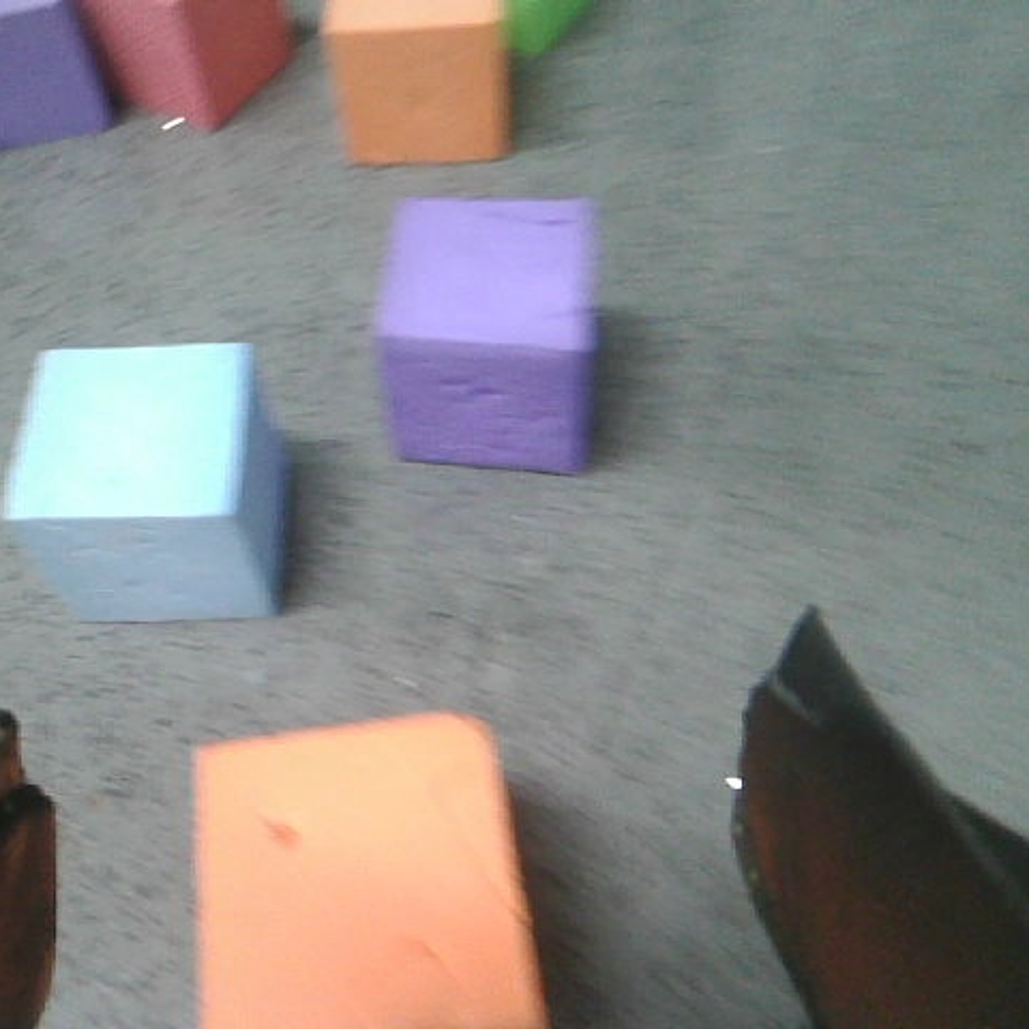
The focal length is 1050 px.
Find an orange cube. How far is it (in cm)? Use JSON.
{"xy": [363, 901], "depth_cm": 20.9}
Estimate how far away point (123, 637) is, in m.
0.317
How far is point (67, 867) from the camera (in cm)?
27.9
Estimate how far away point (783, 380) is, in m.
0.346
